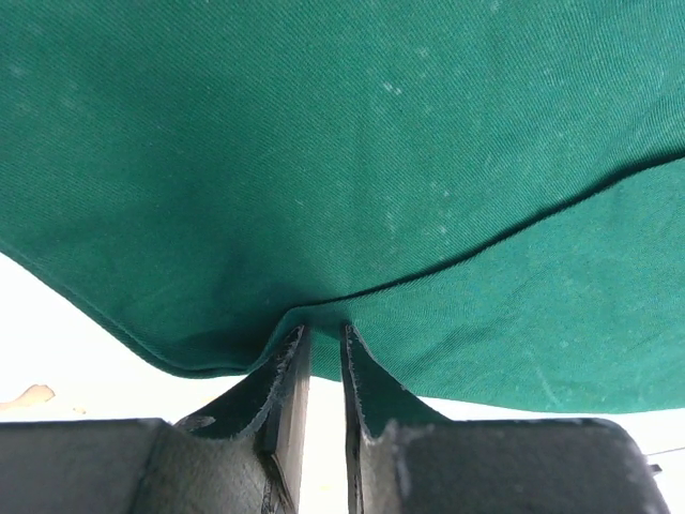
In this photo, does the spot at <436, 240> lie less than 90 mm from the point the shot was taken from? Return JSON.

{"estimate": false}

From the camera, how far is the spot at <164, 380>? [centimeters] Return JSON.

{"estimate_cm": 14.6}

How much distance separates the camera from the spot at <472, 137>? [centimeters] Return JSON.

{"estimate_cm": 11.1}

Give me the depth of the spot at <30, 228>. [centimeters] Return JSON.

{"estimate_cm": 9.2}

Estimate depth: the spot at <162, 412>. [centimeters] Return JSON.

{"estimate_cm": 15.9}

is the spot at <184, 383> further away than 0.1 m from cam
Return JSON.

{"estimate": true}

